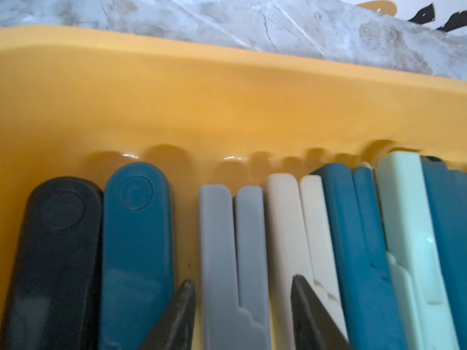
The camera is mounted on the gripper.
### In a mirrored, selfie-style preview of this shot, which way from the beige pliers at x=298, y=220 is the grey pliers at x=218, y=243: left or right?
Right

### To get the grey pliers at x=218, y=243 sliding toward the beige pliers at x=298, y=220, which side of it do I hit, right or left, camera view?
Left

